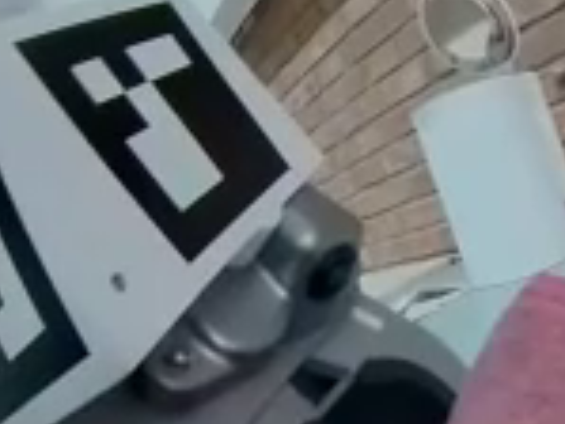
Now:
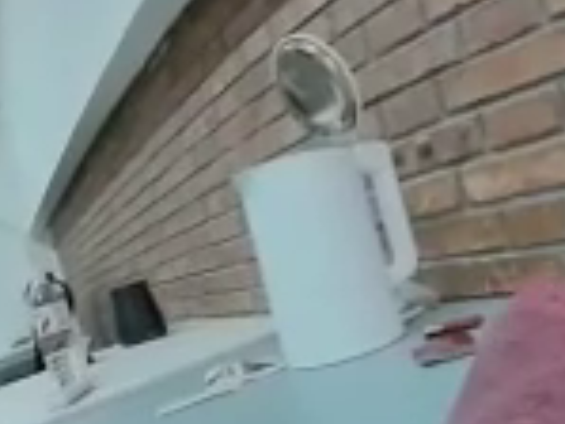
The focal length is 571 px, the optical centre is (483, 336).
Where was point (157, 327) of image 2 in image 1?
hidden
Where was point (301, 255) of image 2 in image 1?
[487, 178]
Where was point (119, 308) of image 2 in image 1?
hidden
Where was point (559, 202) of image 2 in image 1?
out of view
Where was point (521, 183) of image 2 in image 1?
out of view
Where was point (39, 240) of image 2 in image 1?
hidden
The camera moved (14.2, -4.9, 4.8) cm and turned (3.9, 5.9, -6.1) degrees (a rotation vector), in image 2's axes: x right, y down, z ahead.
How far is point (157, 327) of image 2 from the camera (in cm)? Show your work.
Match in image 1: hidden, so can't triangulate
Depth ≈ 133.0 cm
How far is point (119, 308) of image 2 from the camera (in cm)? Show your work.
Match in image 1: hidden, so can't triangulate
Depth ≈ 130.1 cm
